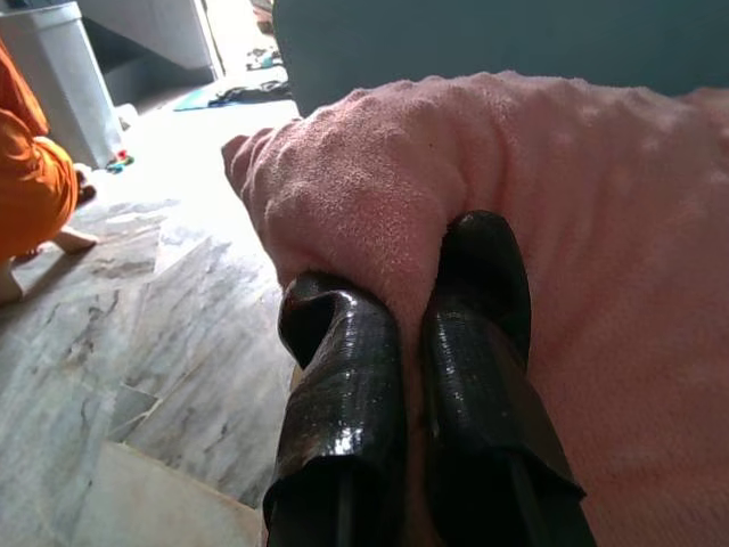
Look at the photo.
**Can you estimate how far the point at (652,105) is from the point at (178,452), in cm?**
83.8cm.

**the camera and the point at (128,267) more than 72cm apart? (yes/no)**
Yes.

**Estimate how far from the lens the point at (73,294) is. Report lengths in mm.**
1165mm.

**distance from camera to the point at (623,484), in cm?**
7.3cm.

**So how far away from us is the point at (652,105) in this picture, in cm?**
14.7cm.

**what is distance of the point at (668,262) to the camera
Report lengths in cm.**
10.2cm.

